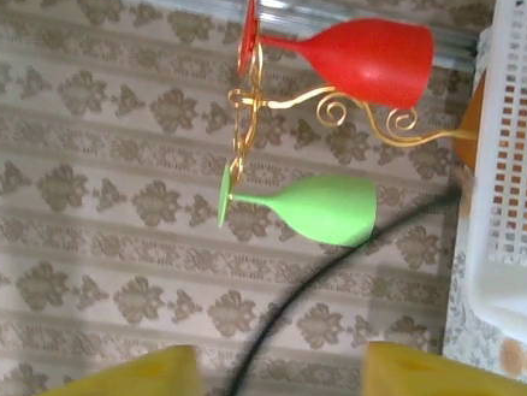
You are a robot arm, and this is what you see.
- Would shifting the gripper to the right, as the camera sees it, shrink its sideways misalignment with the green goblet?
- Yes.
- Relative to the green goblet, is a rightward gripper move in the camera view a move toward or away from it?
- Toward.
